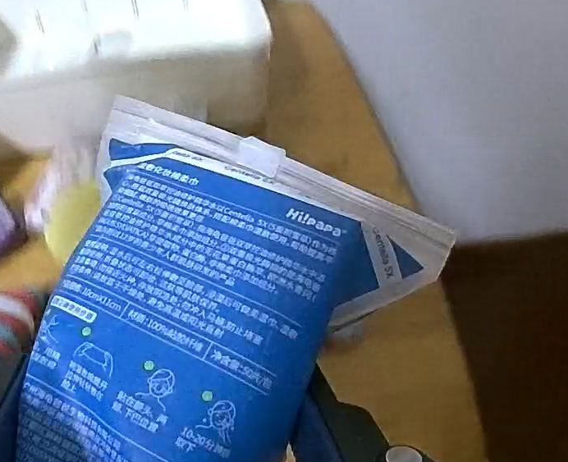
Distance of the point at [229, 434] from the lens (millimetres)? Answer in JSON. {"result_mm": 89}
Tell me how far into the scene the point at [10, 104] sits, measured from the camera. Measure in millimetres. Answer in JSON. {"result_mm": 359}
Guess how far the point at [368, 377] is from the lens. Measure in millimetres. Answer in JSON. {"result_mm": 291}
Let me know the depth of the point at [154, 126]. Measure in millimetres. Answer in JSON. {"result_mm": 120}
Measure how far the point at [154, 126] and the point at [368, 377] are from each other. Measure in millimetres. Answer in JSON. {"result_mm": 221}
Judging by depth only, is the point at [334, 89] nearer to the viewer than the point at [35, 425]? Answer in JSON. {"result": false}
